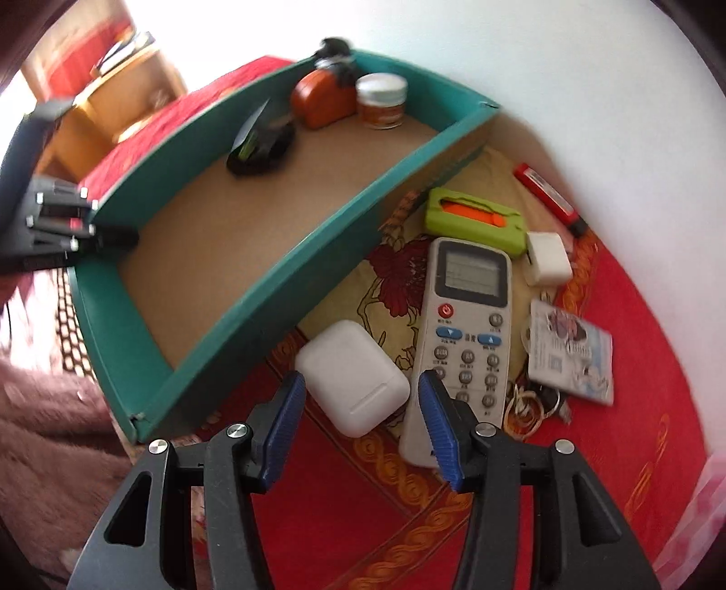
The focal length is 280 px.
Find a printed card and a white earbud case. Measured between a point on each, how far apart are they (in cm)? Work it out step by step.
Printed card: at (572, 350), depth ~ 13.6 cm
White earbud case: at (354, 377), depth ~ 11.8 cm
Gap in the image plane ~ 13.4 cm
Depth gap = 13.6 - 11.8 = 1.8 cm
Distance = sqrt(gap in the image plane**2 + depth gap**2) = sqrt(13.4**2 + 1.8**2) = 13.5 cm
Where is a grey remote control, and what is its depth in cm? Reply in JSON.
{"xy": [468, 327], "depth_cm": 13.8}
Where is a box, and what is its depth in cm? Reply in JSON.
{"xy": [318, 236], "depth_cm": 11.3}
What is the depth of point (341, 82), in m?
0.188
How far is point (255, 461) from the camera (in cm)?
6.5
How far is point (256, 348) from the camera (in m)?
0.127
